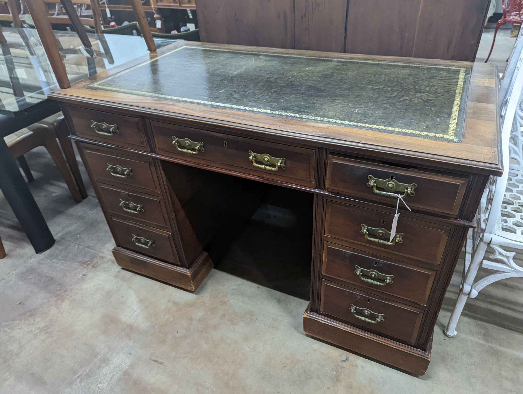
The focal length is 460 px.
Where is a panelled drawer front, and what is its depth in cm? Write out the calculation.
Location: (237, 154)
Opposite edges: (152, 133), (314, 169)
Apparent span = √((314 - 152)² + (169 - 133)²) = 166 px
True span ≈ 45.3 cm
Distance from the camera = focal length × true span / apparent span = 460 × 45.3 / 166 = 125.5 cm
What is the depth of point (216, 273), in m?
1.835
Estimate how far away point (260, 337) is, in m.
1.564
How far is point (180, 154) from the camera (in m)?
1.353
